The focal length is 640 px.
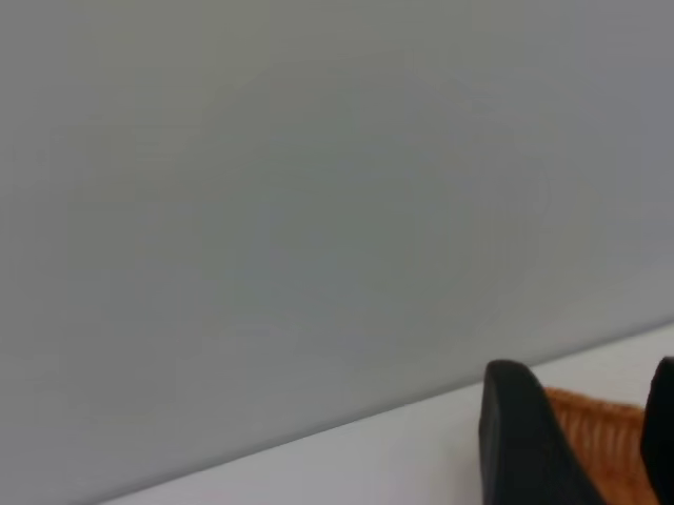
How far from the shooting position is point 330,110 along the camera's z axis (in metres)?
0.62

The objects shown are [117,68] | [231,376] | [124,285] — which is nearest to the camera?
[117,68]

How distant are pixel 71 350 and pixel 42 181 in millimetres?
179

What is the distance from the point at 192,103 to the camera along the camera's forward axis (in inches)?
22.73

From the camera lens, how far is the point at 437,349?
82.7 centimetres

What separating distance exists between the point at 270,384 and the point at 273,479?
0.345ft

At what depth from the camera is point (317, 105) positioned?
0.62 meters

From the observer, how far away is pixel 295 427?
0.80m

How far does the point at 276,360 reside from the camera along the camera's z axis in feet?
2.44

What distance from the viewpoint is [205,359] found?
710mm

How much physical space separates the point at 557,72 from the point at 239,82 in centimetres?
34.3

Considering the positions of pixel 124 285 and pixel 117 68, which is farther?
pixel 124 285

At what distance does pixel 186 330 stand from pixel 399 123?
311 millimetres

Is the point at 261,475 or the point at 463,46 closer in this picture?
the point at 463,46

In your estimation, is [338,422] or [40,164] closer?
[40,164]

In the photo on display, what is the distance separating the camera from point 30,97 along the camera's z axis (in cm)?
53.6

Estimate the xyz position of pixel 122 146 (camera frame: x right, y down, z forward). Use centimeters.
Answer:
(-19.6, -10.1, 57.5)

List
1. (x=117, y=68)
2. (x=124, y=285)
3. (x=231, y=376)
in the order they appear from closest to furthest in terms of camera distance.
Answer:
(x=117, y=68)
(x=124, y=285)
(x=231, y=376)

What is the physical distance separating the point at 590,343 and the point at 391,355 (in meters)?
0.32

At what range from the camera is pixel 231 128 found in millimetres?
599

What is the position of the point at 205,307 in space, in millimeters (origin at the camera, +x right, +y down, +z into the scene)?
(-146, 50, 680)

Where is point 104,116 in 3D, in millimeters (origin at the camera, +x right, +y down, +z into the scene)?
(-206, -124, 560)

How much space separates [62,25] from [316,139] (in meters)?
0.24
